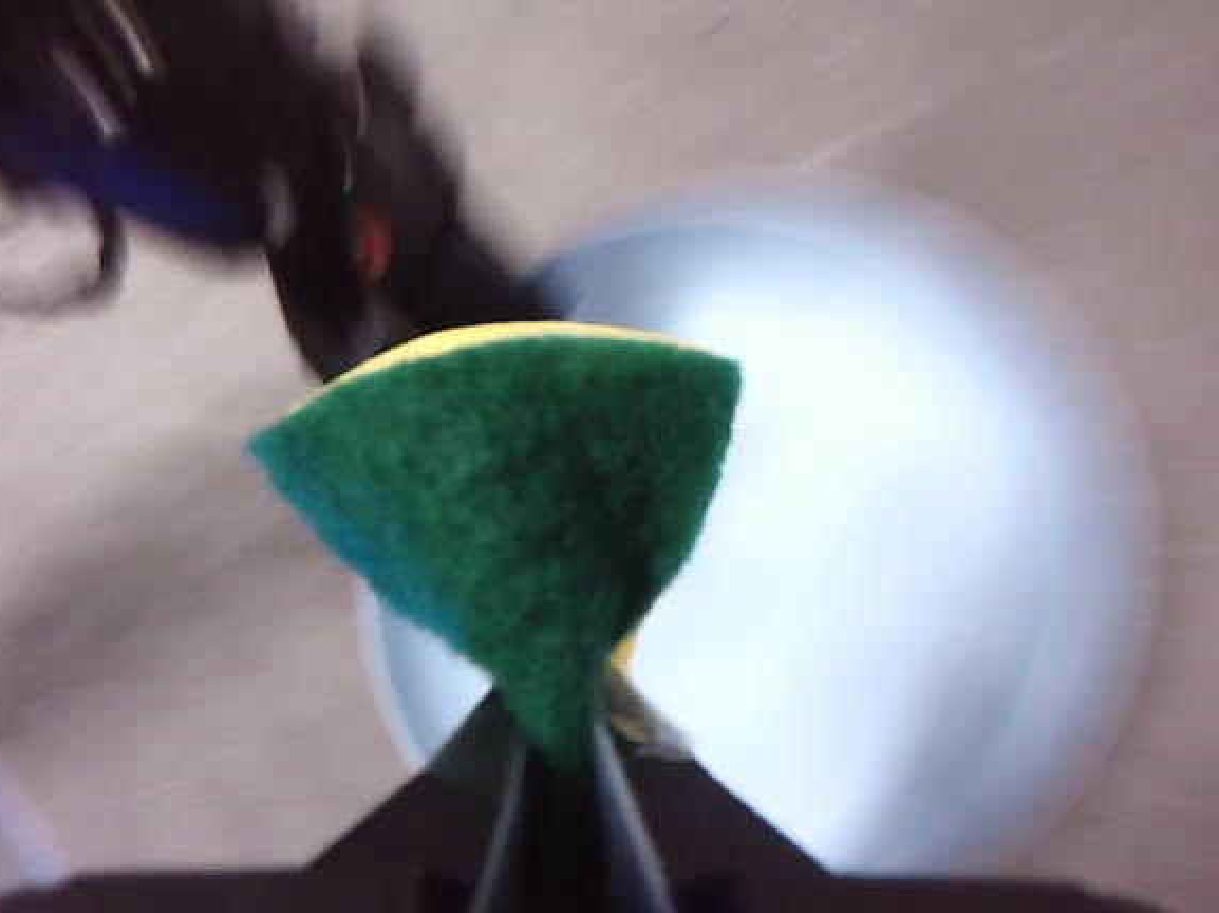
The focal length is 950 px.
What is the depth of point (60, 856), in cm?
34.3
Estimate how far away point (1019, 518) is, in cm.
32.4
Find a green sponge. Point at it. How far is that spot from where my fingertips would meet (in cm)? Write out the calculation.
Where the fingertips would meet: pixel (558, 688), depth ~ 13.4 cm
Green sponge: pixel (512, 476), depth ~ 9.7 cm
Forward = object depth - fingertip depth = 9.7 - 13.4 = -3.7 cm
Right of the fingertips ~ -0.5 cm
Down from the fingertips ~ -2.9 cm
Total distance = sqrt(forward**2 + right**2 + down**2) = sqrt((-3.7)**2 + (-0.5)**2 + (-2.9)**2) = 4.7 cm
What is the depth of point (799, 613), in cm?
32.2
